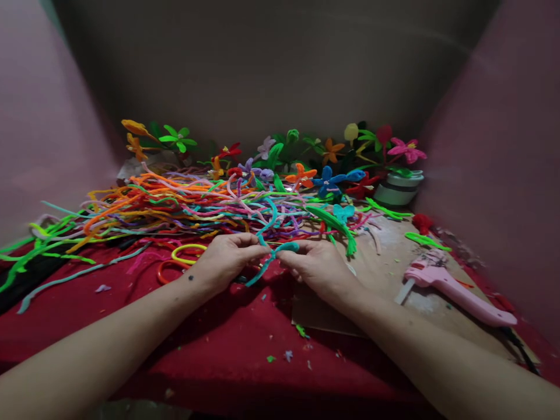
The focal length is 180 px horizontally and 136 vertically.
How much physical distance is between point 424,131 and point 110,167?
2.530ft

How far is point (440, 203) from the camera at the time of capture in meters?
0.387

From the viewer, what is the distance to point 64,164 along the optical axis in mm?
356

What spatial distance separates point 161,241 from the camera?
0.317 metres

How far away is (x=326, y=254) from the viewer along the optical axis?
224mm

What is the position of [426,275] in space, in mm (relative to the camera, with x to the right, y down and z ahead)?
(197, 119, 270)

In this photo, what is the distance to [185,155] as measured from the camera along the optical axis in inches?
20.26

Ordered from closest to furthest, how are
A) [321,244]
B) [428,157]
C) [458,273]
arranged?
[321,244] < [458,273] < [428,157]

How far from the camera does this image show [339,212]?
38.3 centimetres

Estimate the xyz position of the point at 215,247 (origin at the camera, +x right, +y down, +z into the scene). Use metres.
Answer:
(-0.078, 0.060, 0.217)

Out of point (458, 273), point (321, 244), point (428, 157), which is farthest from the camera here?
point (428, 157)

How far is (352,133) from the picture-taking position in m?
0.430

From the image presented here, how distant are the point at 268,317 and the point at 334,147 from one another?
491 mm

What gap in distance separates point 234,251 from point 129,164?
0.510 m

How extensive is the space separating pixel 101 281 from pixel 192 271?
7.46 inches

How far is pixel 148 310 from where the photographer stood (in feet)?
0.548

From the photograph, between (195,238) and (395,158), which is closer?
(195,238)

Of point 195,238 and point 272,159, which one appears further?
point 272,159

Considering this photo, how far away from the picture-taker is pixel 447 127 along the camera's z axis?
0.377 meters

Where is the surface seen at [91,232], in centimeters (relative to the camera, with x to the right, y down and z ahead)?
(-31.6, 5.1, 28.5)

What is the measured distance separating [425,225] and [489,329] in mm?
211

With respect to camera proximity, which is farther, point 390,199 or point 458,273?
point 390,199

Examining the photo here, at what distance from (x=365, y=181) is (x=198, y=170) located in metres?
0.446
